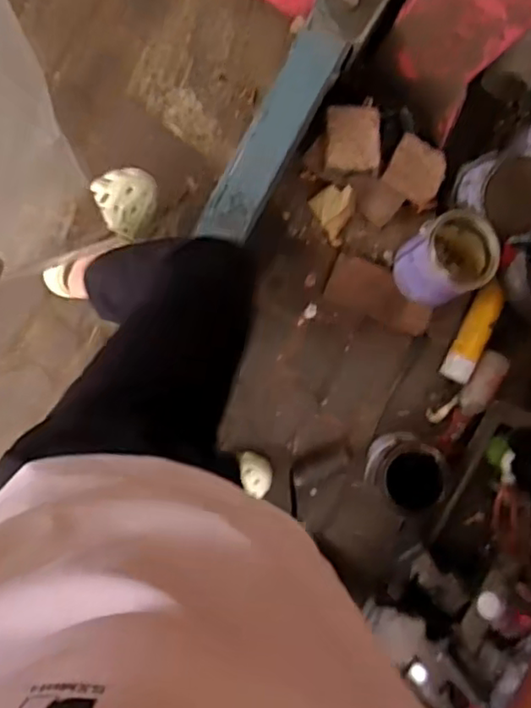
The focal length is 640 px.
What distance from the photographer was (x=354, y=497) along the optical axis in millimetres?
1416

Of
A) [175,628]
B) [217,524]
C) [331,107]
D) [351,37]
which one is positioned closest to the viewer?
[175,628]

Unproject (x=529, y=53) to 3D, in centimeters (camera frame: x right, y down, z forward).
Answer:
(51.6, -58.6, 122.4)

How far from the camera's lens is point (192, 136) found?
1.295 meters

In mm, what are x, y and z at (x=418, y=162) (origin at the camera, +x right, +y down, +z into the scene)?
(306, -383, 1267)

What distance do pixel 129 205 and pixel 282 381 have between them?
498 millimetres

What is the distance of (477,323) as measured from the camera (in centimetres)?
133.1

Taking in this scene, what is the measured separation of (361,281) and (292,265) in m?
0.147

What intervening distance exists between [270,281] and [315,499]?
498 millimetres

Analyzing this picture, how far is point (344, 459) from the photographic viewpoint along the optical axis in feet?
4.577

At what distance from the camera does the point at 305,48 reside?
109.3 cm

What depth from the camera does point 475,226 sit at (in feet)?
3.980

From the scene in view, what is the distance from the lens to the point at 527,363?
1367mm

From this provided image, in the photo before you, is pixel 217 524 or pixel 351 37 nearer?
pixel 217 524

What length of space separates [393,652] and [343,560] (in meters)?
0.260

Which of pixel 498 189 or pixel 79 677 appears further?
pixel 498 189

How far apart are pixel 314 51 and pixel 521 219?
50.6 cm

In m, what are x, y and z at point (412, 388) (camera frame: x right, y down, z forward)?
(0.316, 0.074, 1.379)

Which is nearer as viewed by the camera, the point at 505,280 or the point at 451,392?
the point at 505,280

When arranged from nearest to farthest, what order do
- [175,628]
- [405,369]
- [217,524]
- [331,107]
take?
[175,628], [217,524], [331,107], [405,369]

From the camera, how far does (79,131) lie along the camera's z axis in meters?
1.299

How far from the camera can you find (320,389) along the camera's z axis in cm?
143.0

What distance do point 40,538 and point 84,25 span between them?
3.937 ft
